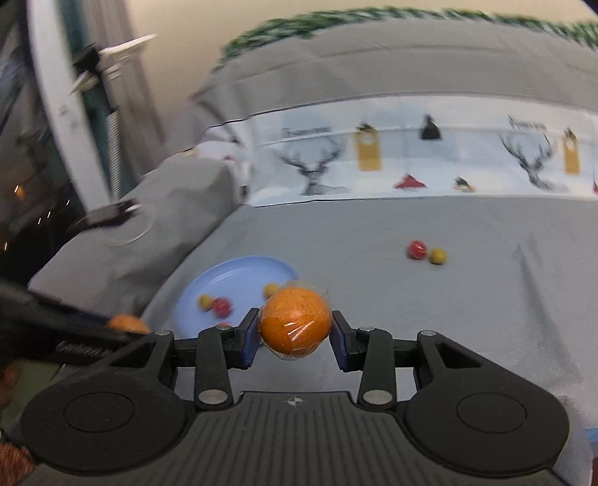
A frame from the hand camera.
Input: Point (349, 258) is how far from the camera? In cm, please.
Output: 46.6 centimeters.
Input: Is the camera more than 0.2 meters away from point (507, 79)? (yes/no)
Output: Yes.
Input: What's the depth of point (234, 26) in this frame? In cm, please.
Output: 71.0 centimeters.
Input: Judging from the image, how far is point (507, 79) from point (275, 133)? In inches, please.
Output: 25.8 inches.
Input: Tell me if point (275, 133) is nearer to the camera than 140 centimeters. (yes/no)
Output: Yes.
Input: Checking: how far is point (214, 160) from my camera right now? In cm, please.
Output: 62.0 centimeters.
